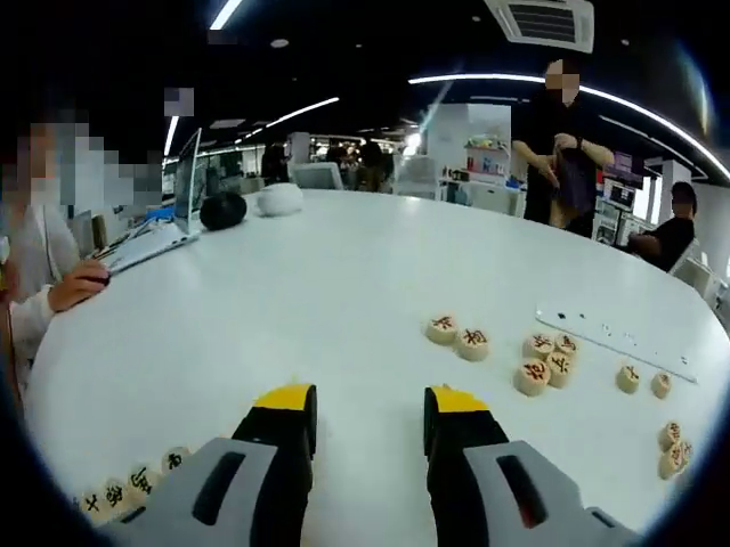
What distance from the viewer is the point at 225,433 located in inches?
3.93

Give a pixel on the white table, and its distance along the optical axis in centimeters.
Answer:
[343, 286], 26.4 centimeters

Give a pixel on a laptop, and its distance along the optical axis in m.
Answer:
(178, 218), 0.538 m

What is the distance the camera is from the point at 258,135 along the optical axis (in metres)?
4.467

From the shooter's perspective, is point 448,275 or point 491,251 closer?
point 448,275

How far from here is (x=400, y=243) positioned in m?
0.398

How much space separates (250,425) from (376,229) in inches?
17.15

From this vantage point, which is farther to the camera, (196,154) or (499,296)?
(196,154)

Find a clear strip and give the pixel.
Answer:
(617, 331)

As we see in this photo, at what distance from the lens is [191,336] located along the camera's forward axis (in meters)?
0.174

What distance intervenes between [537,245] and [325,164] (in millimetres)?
1183

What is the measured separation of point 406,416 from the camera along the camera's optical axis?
0.122 meters

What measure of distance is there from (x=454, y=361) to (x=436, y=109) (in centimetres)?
499.2

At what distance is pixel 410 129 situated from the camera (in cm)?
409.5

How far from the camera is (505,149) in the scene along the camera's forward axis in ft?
9.236

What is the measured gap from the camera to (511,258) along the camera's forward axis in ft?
1.115

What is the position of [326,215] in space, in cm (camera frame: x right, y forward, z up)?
(-10.9, 60.1, 15.5)

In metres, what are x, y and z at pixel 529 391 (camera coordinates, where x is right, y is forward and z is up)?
(0.109, 0.123, -0.078)

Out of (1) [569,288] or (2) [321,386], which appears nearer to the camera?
(2) [321,386]

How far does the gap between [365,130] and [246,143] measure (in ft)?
9.260
